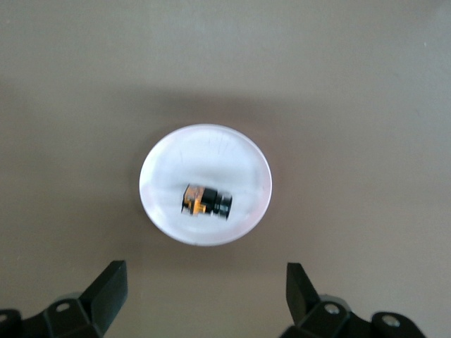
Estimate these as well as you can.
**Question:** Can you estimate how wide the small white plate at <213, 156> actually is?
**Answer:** 186 mm

